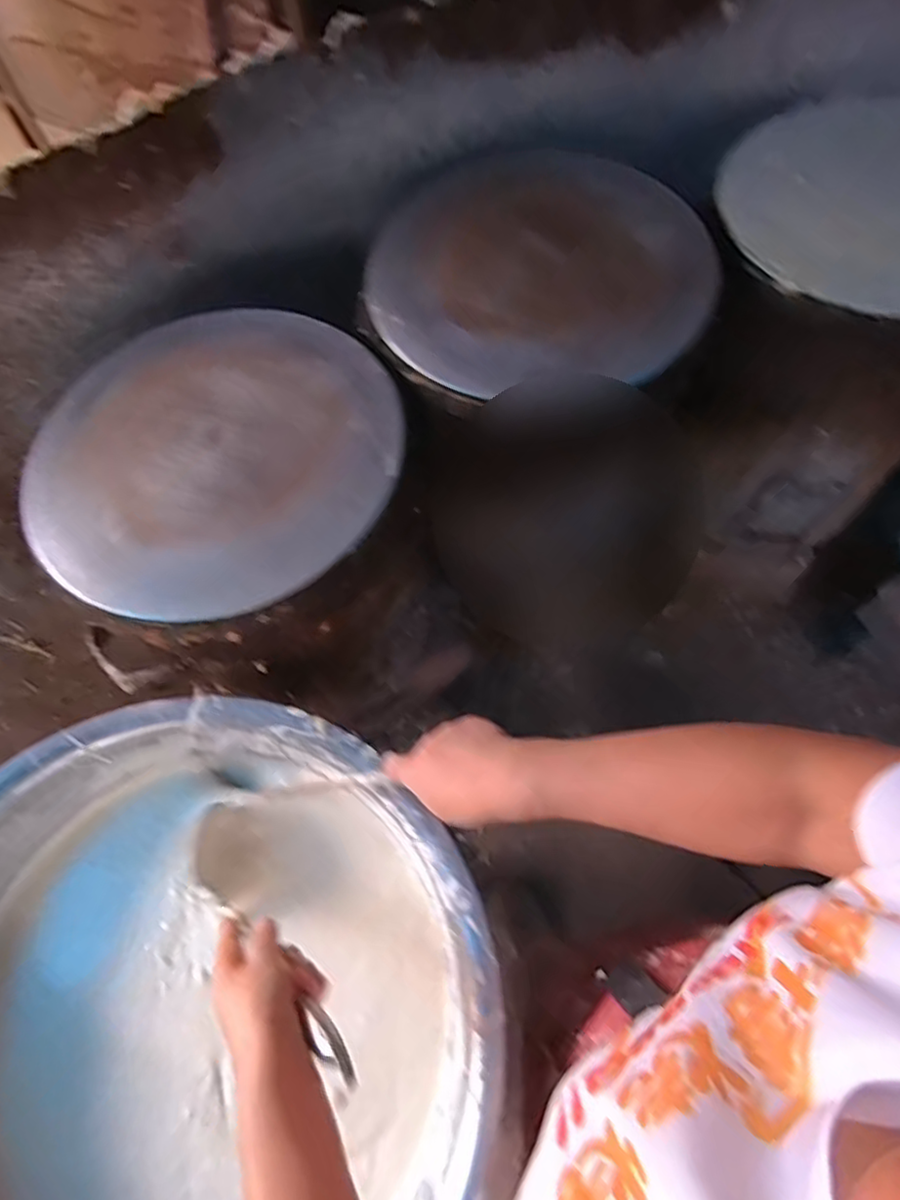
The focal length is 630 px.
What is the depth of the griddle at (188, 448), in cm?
63.7
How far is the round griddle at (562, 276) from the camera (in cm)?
70.8
